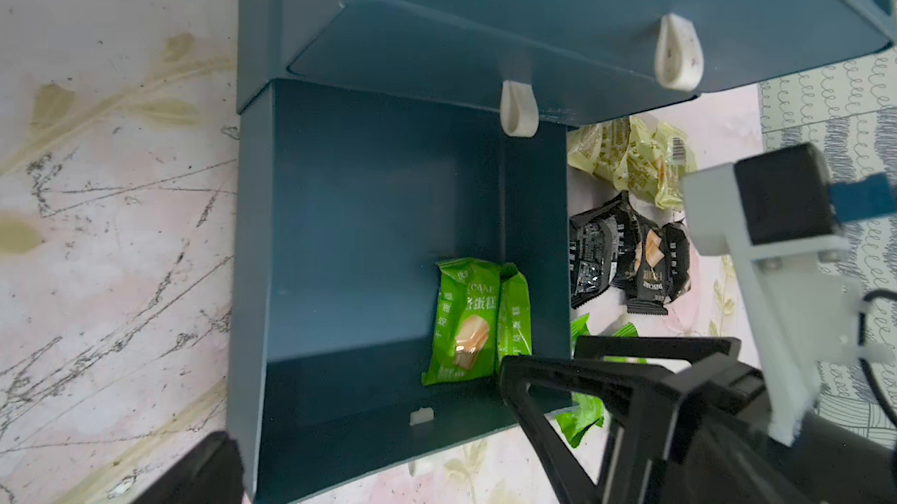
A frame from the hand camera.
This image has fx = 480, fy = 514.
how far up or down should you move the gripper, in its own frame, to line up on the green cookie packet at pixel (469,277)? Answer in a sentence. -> You'd move 3.7 in down.
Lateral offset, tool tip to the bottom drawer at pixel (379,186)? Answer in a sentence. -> That's 2.1 in left.
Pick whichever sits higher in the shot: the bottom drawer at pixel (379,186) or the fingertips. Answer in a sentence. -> The bottom drawer at pixel (379,186) is higher in the shot.
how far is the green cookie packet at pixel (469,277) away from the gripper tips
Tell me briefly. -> 8.0 in in a straight line.
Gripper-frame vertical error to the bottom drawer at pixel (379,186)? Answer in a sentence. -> Move 1.6 in down.
